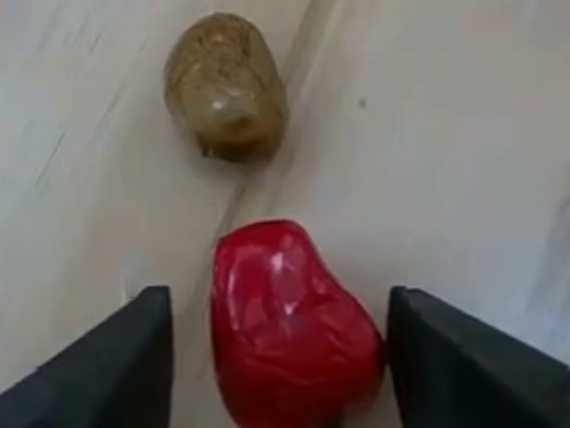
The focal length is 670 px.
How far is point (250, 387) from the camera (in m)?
0.098
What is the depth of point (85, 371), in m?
0.075
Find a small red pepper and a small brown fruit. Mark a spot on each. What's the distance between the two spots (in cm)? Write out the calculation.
Small red pepper: at (291, 342), depth ≈ 9.8 cm
Small brown fruit: at (225, 83), depth ≈ 12.1 cm
Offset in the image plane ≈ 4.3 cm
Depth offset = 12.1 - 9.8 = 2.3 cm
Distance = √(offset in the image plane² + depth offset²) = √(4.3² + 2.3²) = 4.9 cm
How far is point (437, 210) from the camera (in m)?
0.122
